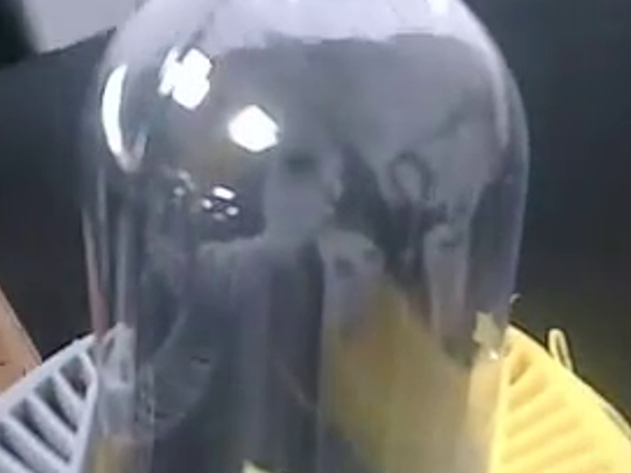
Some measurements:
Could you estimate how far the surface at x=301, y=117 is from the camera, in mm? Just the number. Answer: 89
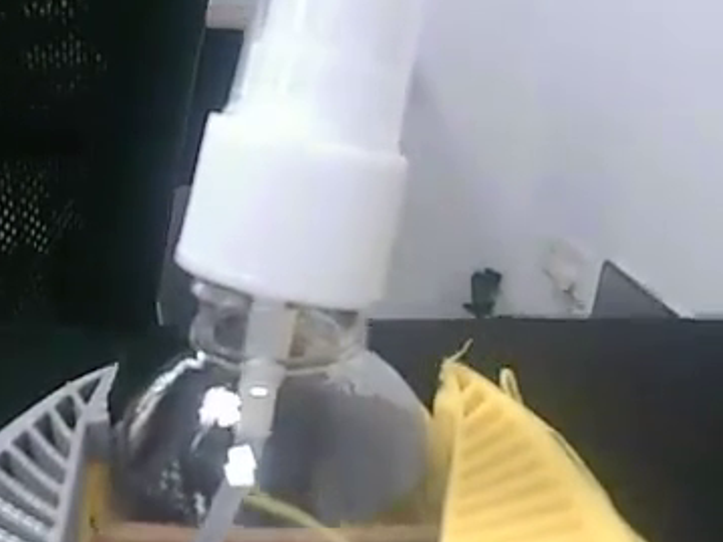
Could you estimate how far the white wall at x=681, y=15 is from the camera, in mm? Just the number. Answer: 1201
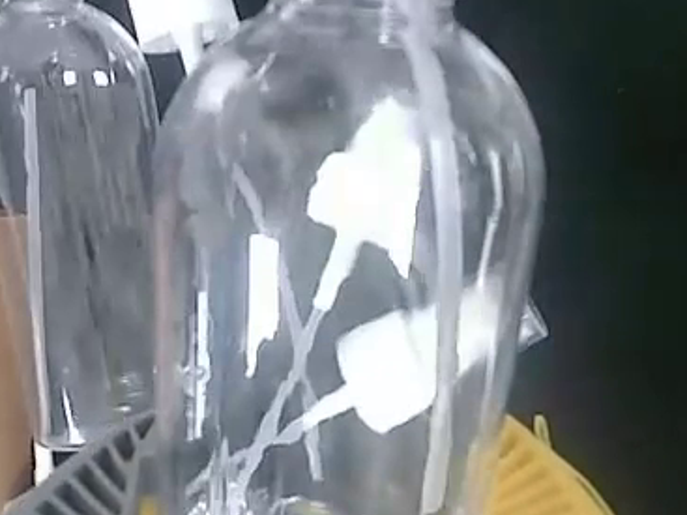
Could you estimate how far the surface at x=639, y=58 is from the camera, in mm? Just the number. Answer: 192
